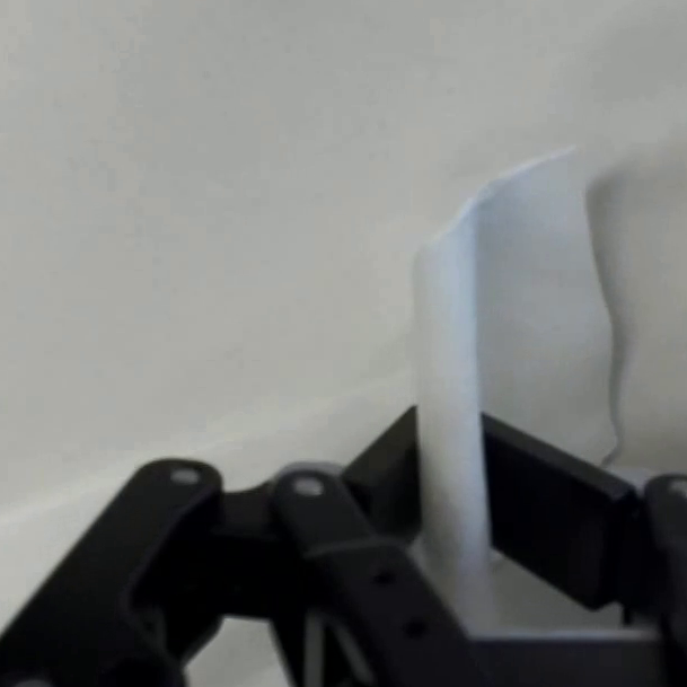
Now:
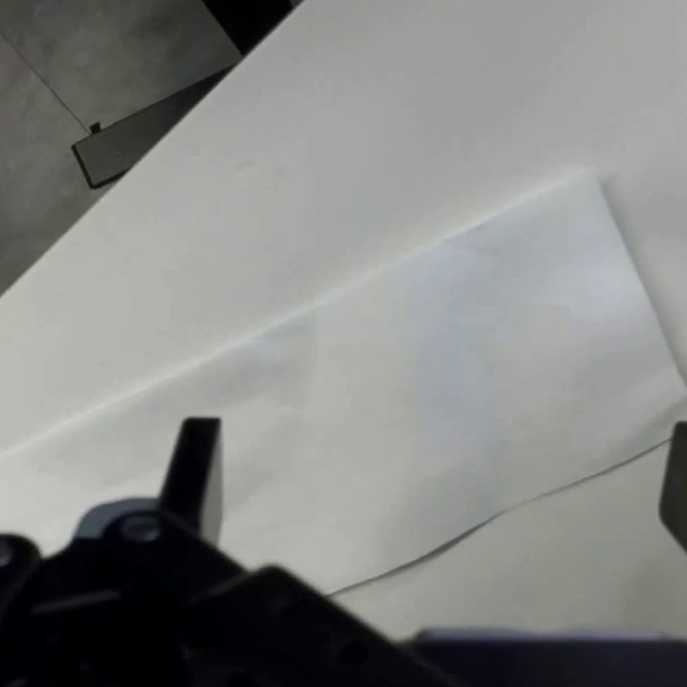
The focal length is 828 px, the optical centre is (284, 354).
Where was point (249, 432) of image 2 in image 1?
[26, 352]
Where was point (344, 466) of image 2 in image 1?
[149, 400]
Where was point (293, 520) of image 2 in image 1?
[82, 468]
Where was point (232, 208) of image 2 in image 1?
[6, 46]
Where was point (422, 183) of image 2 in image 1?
[260, 29]
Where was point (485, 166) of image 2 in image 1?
[343, 12]
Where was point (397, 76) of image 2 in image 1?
out of view
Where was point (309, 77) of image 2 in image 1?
out of view
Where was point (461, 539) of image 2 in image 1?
hidden
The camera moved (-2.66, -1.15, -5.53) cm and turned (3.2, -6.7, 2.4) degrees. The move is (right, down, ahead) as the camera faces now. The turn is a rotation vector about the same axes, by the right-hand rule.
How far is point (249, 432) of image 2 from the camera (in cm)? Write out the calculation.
In image 1: (26, 352)
Lens distortion: small
Without the rotation = (26, 352) rotated by (-3.2, 6.7, -2.4) degrees = (130, 406)
Parallax in x = 130 - 249 = -119 px
Pixels from centre = 130 - 284 = -154 px
Depth = (focal length * move right - pixels from centre * move ahead) / parallax = (828 * (-2.66) - (-154) * (-5.53)) / (-119) = (-2202.48 - 851.62) / (-119) = -3054.1 / (-119) = 25.7 cm
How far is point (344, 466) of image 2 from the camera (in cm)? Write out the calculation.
In image 1: (149, 400)
Lens distortion: small
Without the rotation = (149, 400) rotated by (-3.2, 6.7, -2.4) degrees = (250, 449)
Parallax in x = 250 - 344 = -94 px
Pixels from centre = 250 - 284 = -34 px
Depth = (focal length * move right - pixels from centre * move ahead) / parallax = (828 * (-2.66) - (-34) * (-5.53)) / (-94) = (-2202.48 - 188.02) / (-94) = -2390.5 / (-94) = 25.4 cm
